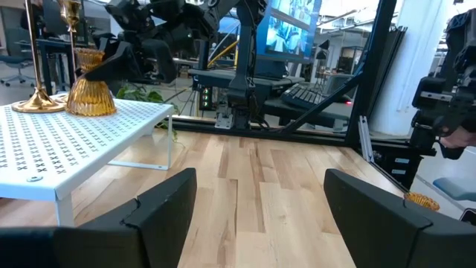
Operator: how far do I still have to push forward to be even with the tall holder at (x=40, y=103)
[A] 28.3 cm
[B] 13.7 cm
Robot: A
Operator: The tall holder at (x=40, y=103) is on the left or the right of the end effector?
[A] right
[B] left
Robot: B
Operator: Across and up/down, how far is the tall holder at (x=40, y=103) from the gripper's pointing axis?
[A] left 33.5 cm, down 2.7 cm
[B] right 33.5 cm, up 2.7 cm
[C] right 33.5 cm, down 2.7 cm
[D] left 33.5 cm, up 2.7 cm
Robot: A
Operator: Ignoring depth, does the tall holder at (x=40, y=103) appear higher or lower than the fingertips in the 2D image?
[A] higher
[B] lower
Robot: A
